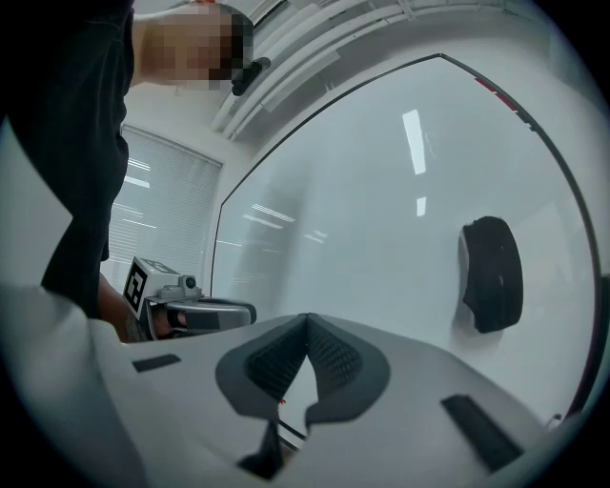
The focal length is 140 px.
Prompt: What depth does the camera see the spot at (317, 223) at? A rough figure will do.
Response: About 0.29 m.

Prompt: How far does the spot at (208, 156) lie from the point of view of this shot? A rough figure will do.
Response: About 1.18 m.

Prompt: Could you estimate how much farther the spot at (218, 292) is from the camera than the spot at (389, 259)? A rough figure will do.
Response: About 0.45 m.

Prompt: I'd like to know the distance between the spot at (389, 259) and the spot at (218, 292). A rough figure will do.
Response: About 0.75 m.

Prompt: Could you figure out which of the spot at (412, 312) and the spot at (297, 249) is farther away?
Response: The spot at (297, 249).

